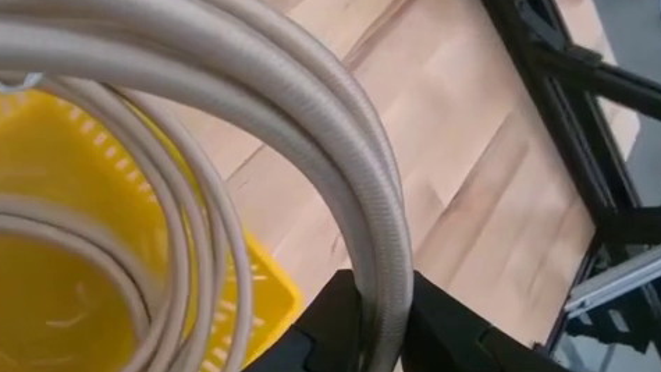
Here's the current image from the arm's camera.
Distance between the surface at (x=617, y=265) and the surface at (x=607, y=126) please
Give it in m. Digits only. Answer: 0.153
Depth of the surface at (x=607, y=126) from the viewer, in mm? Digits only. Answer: 479
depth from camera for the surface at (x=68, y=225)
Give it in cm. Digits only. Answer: 17.1
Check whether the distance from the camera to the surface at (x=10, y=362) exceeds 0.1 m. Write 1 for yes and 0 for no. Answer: 1
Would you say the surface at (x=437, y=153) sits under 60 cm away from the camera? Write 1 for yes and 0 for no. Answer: 1
